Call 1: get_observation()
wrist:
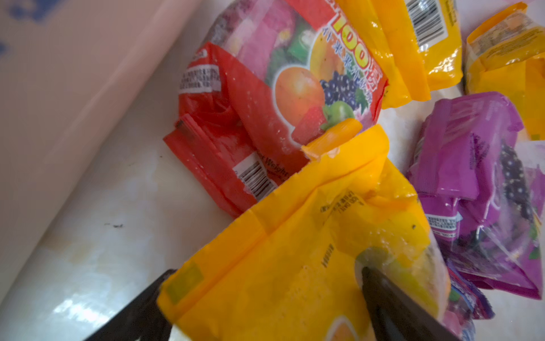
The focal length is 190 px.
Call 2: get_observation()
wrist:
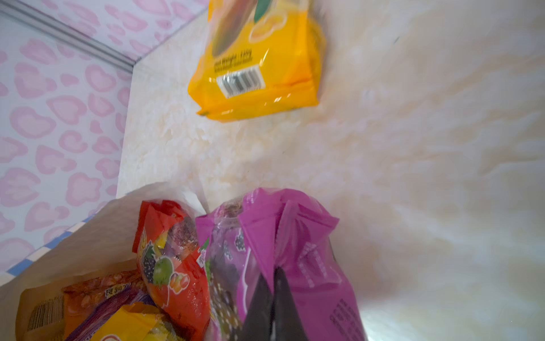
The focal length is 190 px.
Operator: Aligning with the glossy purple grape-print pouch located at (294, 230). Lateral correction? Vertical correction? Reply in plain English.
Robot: 0.014 m to the right and 0.016 m up to line up with the glossy purple grape-print pouch located at (294, 230).
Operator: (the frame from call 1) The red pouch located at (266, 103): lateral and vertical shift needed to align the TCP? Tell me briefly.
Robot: Adjust 0.001 m to the left and 0.071 m up.
